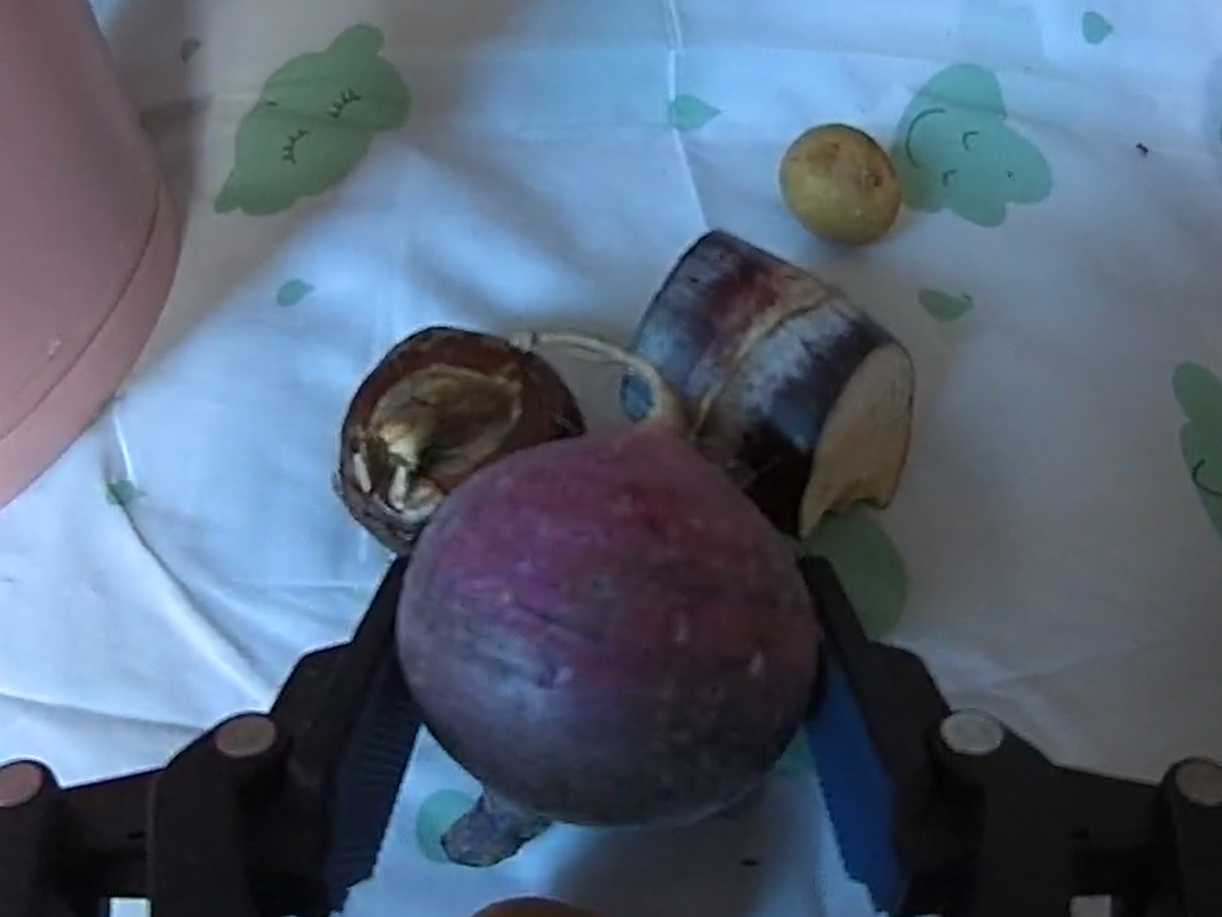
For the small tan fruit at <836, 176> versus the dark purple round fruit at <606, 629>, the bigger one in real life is the dark purple round fruit.
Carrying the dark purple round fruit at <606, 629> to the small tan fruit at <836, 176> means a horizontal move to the right in the frame.
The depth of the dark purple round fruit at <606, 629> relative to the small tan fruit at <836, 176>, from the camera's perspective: closer.
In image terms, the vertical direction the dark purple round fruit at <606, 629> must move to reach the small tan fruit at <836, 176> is up.
